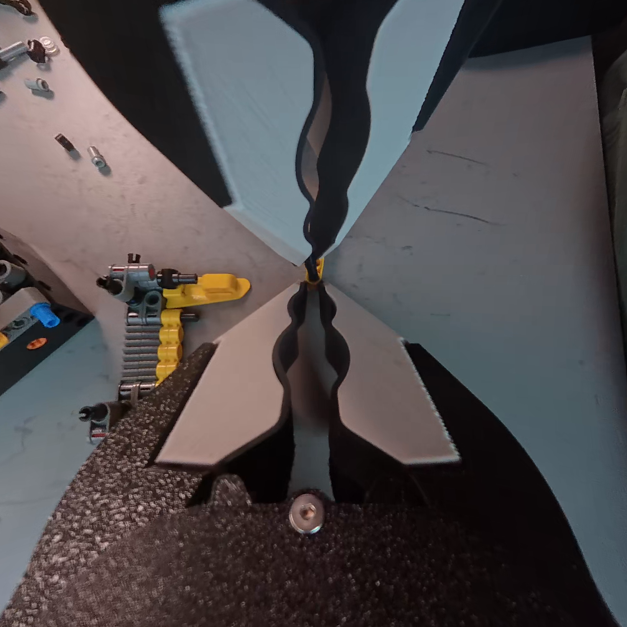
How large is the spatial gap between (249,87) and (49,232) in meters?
0.152

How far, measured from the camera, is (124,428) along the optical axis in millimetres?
70

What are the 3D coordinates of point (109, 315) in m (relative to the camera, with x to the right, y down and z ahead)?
(-0.096, 0.001, 0.146)

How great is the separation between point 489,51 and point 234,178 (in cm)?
22.3

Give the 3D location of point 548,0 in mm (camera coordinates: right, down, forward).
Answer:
(142, -188, 188)

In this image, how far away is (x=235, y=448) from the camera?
66 millimetres

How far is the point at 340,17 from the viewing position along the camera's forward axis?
6.6 cm

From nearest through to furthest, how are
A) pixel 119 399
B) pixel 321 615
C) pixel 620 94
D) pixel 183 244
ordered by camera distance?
pixel 321 615, pixel 119 399, pixel 183 244, pixel 620 94

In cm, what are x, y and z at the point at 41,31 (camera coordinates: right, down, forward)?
(-15.8, -16.4, 18.3)

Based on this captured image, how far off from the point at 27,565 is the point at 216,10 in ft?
0.620

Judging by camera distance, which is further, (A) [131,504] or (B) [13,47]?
(B) [13,47]

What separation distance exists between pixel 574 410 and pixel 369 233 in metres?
0.132

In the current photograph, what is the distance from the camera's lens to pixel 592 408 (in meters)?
0.148

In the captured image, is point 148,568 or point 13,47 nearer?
point 148,568

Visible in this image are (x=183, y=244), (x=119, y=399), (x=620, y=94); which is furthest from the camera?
(x=620, y=94)

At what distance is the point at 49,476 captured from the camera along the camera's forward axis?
12.9 centimetres

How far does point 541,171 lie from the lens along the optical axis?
0.590 feet

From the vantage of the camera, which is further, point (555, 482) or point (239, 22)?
point (555, 482)

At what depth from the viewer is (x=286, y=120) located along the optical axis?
6.8cm

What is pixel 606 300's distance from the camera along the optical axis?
0.533 ft

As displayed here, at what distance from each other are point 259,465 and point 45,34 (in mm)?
269

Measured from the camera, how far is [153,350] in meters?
0.137

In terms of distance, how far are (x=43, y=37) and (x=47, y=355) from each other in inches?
7.39
